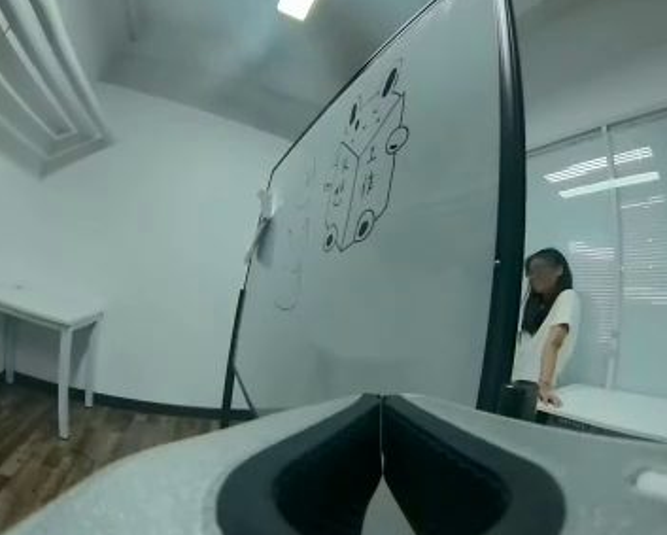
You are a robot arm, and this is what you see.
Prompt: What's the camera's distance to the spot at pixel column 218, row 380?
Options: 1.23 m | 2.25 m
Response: 2.25 m

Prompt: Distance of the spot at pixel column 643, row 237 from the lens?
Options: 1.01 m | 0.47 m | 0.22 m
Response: 1.01 m

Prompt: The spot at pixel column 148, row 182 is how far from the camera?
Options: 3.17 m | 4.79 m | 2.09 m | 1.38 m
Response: 2.09 m

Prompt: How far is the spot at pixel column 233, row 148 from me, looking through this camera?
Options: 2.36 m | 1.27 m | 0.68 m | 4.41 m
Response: 2.36 m

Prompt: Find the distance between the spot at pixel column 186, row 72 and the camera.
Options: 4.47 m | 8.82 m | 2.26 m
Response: 2.26 m

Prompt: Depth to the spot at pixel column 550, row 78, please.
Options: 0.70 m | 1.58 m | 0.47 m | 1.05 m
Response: 1.58 m

